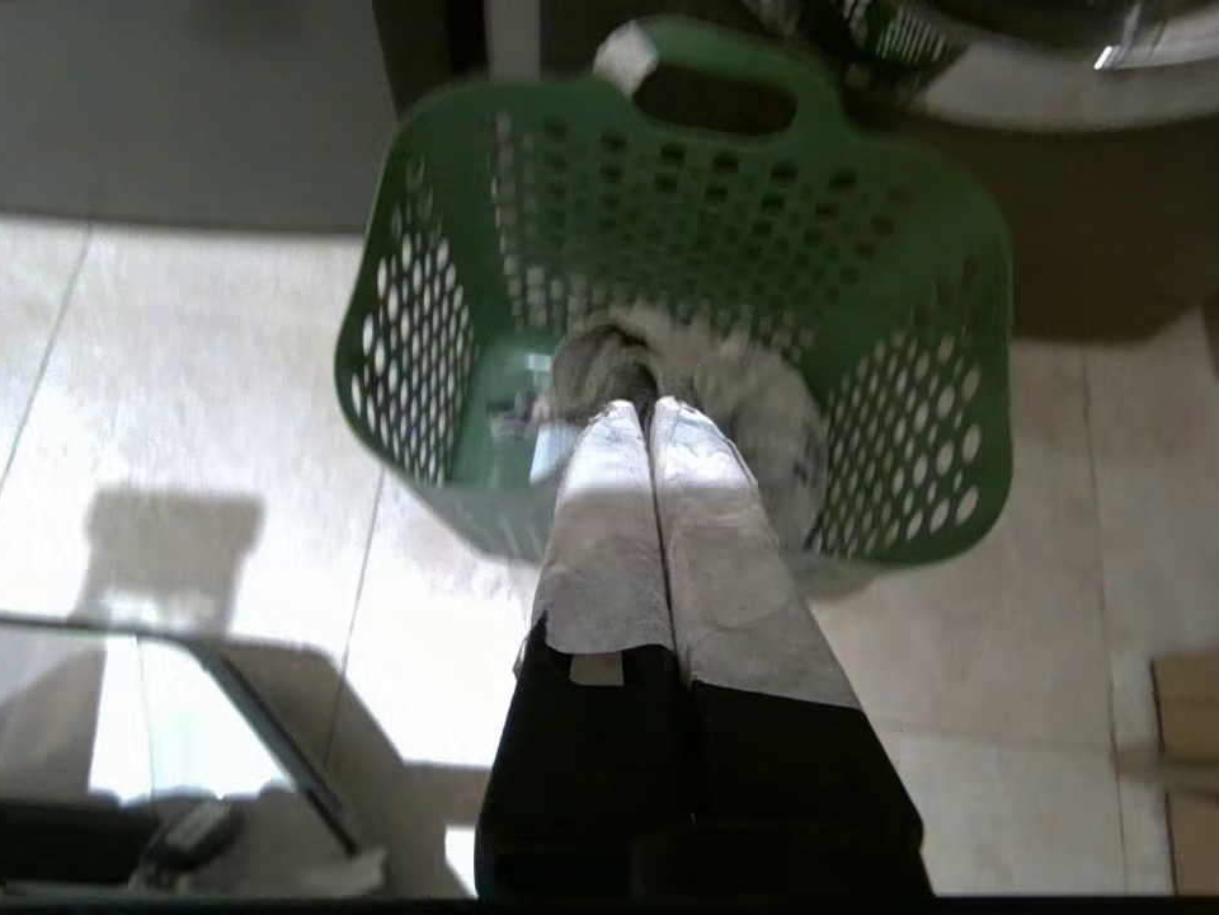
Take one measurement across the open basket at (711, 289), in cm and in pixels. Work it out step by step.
Real size ≈ 39.4 cm
Edge pixels: (357, 285), (1011, 294)
Size in pixels = √((1011 - 357)² + (294 - 285)²) = 654 px
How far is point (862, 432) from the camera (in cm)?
66.0
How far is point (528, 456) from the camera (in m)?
0.759
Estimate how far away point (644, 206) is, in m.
0.601
